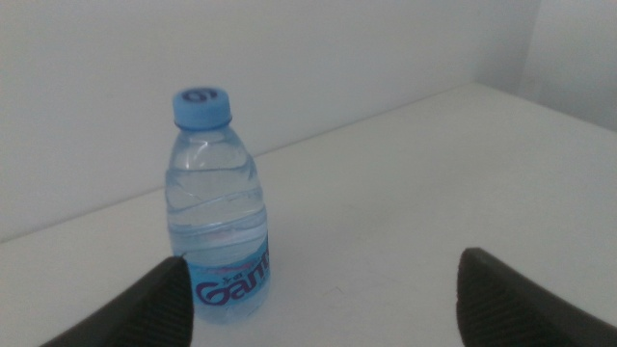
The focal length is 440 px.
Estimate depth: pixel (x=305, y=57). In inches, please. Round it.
approx. 19 in
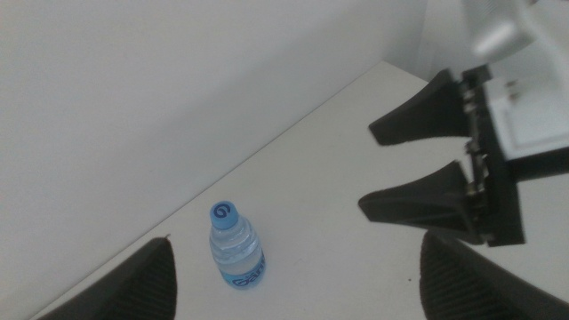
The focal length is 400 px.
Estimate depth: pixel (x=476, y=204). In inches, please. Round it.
approx. 9 in
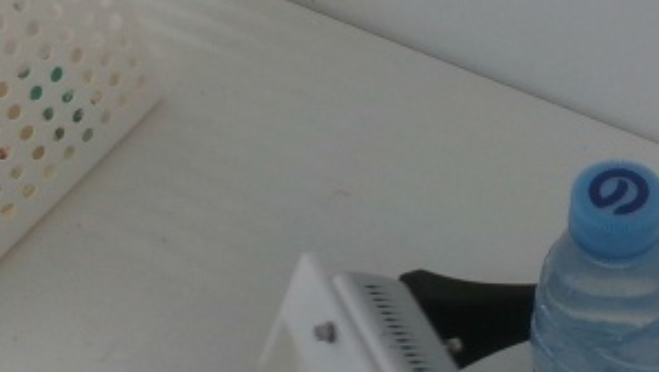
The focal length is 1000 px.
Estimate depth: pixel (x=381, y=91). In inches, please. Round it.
approx. 24 in
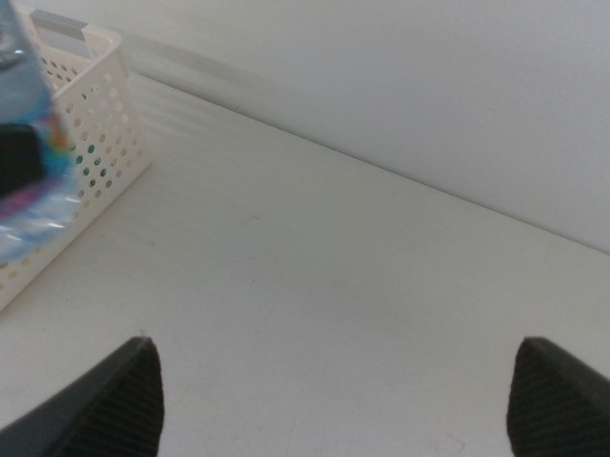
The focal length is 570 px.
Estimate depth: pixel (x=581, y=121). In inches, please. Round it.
approx. 16 in
